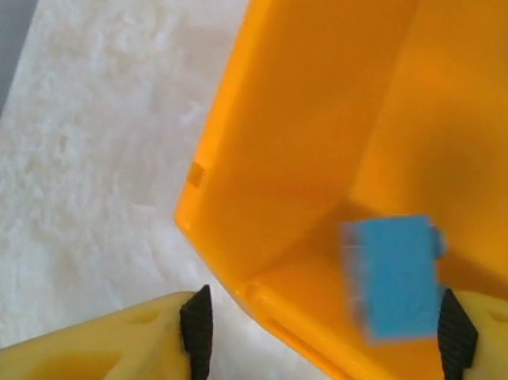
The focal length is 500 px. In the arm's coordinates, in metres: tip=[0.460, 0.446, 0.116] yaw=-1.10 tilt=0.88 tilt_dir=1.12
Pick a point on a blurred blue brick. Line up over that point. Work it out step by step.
Blurred blue brick: at (393, 276)
Where the gripper would land: (428, 292)
Offset right in the picture ≈ -0.009 m
Offset up in the picture ≈ 0.005 m
Picture right, in the arm's axes = (cos(yaw), sin(yaw)) = (cos(-1.10), sin(-1.10)) = (0.454, -0.891)
Picture up, in the arm's axes = (-sin(yaw), cos(yaw)) = (0.891, 0.454)
Move = offset right × picture right + offset up × picture up = -0.009 × (0.454, -0.891) + 0.005 × (0.891, 0.454) = (0.000, 0.010) m
New position = tip + move = (0.460, 0.446) + (0.000, 0.010) = (0.460, 0.456) m
Length of the move = √(0.000² + 0.010²) = 0.010 m
Lined up already (within 0.02 m)? 0.010 < 0.02, so yes
